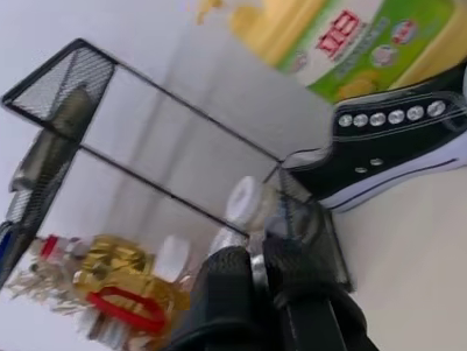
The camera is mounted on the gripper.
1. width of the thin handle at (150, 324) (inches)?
1.3 in
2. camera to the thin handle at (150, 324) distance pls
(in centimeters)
54.7 cm
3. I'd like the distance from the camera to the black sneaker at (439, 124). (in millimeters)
355 mm
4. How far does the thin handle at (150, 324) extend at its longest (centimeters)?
9.8 cm
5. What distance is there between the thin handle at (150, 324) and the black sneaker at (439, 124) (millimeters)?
370 mm
